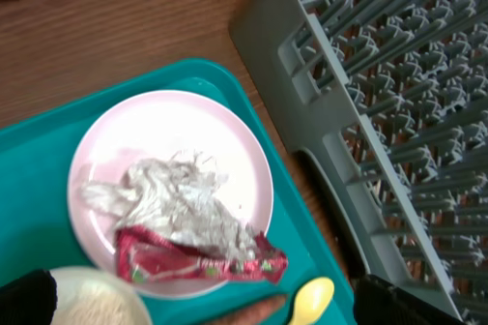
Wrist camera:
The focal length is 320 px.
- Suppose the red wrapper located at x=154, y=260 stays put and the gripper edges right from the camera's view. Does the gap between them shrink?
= no
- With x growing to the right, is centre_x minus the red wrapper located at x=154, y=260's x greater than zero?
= yes
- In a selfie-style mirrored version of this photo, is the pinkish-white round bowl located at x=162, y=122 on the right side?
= yes
